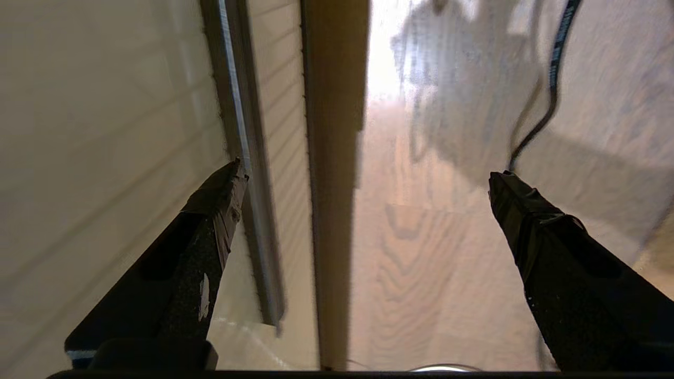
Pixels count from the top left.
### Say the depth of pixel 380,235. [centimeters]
57.8cm

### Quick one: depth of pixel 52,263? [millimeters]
109mm

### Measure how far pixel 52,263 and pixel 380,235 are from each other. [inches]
19.6in

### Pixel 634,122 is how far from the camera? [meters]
0.398m

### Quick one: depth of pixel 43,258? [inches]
4.2in

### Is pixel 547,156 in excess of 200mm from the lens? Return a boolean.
true

